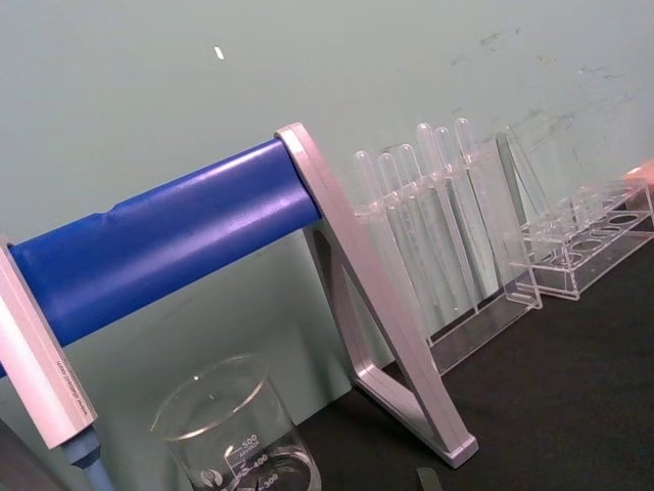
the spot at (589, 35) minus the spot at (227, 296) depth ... 7.8 inches.
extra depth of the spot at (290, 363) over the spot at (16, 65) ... 4.9 inches.
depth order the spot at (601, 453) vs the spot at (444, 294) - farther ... The spot at (444, 294).
